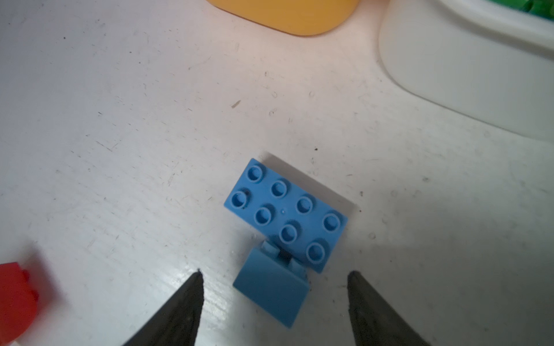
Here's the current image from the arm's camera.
### aim check on the blue brick at (293, 218), tolerance 3 cm
Return a boolean.
True

### What's the approach-axis offset to the blue brick at (293, 218) from the fingertips? (in centimeters)
2.4 cm

